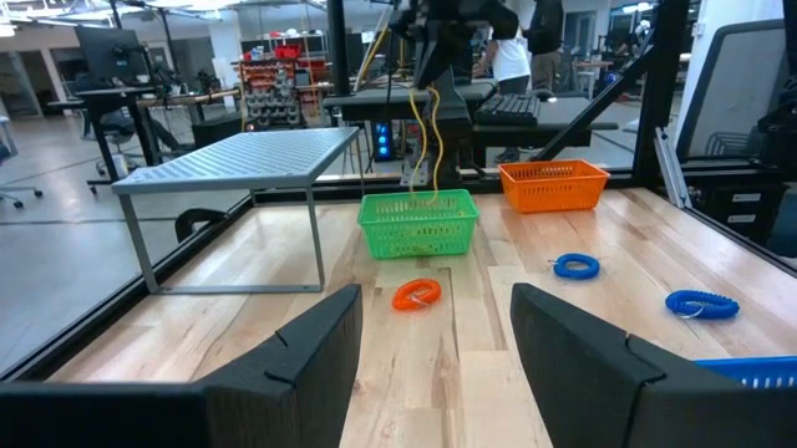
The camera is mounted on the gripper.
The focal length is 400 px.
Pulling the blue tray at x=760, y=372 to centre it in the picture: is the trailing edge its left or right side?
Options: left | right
right
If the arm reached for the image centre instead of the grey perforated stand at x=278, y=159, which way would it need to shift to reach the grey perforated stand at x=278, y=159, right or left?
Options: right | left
left
